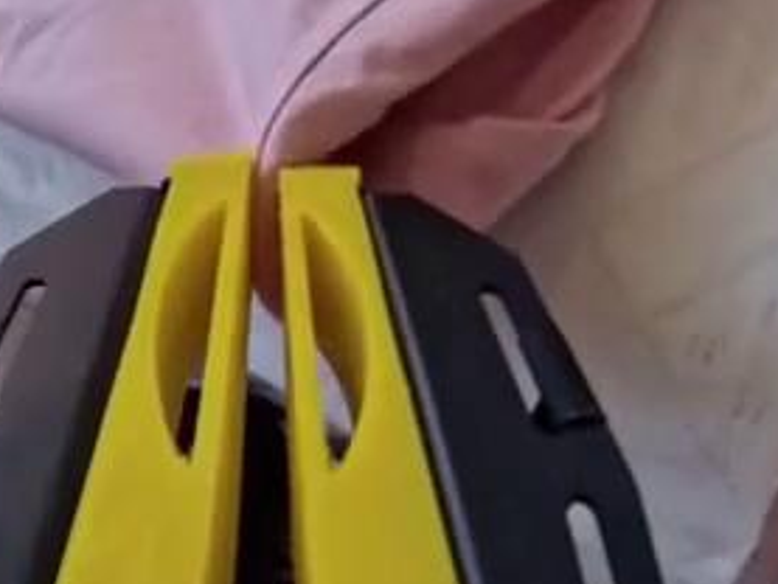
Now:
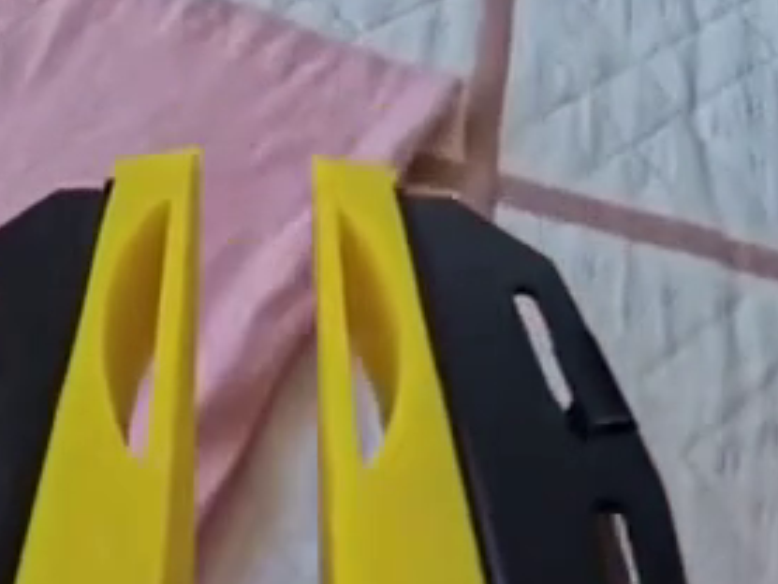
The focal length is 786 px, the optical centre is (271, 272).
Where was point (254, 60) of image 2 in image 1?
out of view
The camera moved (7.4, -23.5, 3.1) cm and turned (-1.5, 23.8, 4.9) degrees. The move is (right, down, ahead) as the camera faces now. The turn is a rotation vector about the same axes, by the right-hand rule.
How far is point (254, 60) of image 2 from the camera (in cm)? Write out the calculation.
Same point in image 1: out of view, so can't triangulate
Depth by eye ≈ 26.6 cm
